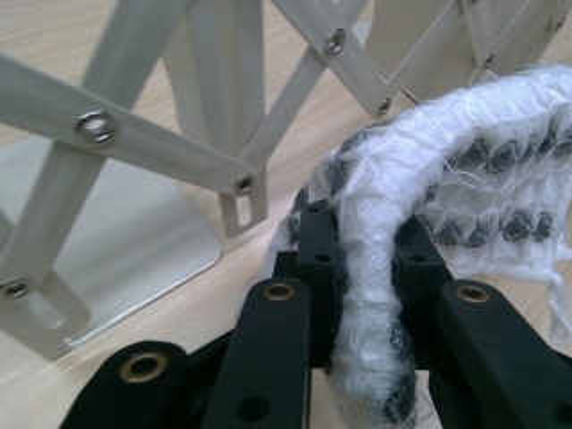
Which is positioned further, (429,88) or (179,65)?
(429,88)

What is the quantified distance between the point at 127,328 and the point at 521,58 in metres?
0.28

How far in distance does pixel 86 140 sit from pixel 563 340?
0.21 metres

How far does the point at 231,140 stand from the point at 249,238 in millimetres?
79

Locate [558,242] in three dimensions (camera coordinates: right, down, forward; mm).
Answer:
(97, 10, 128)

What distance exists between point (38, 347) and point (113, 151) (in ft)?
0.32

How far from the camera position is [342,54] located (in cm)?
13.7

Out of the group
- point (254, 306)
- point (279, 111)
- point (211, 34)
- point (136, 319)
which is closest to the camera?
point (254, 306)

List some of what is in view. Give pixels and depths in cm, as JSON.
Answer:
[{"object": "cloth", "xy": [479, 168], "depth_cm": 9.6}]

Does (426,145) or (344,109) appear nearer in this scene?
(426,145)

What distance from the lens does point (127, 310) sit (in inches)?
7.12

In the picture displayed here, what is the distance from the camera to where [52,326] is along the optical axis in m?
0.16

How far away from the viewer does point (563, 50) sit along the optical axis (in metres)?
0.33

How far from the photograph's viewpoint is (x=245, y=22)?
109mm

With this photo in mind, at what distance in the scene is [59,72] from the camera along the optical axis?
28.2 cm

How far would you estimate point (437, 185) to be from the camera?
97mm

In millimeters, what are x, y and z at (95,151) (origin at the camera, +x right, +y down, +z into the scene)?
(-48, -16, 103)

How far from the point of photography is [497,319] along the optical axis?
6.2 centimetres
